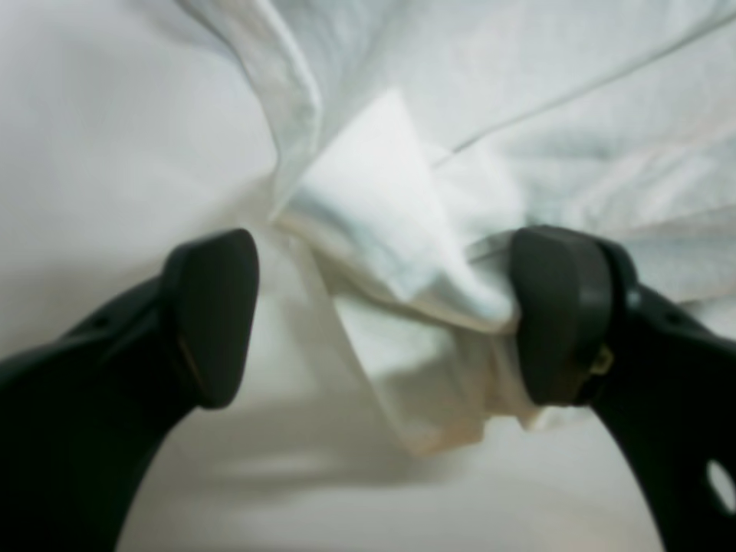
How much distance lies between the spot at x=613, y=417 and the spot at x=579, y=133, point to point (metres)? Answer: Around 0.077 m, point to point.
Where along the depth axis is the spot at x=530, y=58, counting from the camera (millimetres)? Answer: The spot at x=530, y=58 sits about 112 mm away.
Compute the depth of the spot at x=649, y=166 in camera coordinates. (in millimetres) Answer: It's 110 mm away.
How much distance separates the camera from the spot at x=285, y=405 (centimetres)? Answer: Maybe 18.6 cm.
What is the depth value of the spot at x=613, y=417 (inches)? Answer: Depth: 3.0 in.
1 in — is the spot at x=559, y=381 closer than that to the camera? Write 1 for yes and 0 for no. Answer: 0
